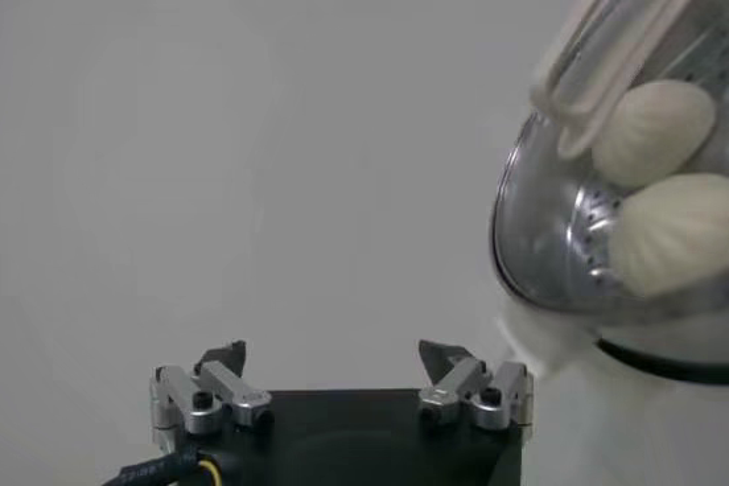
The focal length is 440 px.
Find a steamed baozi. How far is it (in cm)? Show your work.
Position in the image: (657, 128)
Edges: (621, 100), (683, 162)
Apparent span = √((683 − 621)² + (162 − 100)²) = 88 px
Actual span ≈ 6.2 cm
Depth = focal length × actual span / apparent span = 440 × 6.2 / 88 = 31.0 cm
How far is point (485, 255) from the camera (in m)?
0.58
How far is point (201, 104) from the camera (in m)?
0.56
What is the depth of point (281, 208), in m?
0.58
